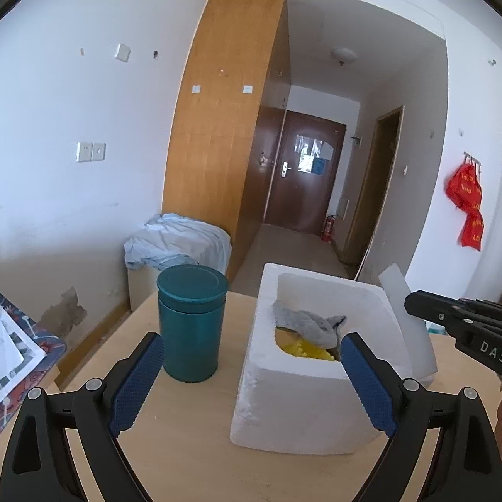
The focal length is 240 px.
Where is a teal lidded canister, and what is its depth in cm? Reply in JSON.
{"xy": [190, 321], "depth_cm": 24.8}
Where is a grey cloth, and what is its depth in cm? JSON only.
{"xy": [308, 323], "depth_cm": 20.6}
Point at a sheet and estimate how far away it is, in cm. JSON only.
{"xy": [409, 321], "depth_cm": 16.3}
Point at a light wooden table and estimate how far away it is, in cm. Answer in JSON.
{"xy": [189, 456], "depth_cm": 19.5}
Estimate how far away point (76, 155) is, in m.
0.694
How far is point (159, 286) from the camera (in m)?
0.248
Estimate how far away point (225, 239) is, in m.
1.552
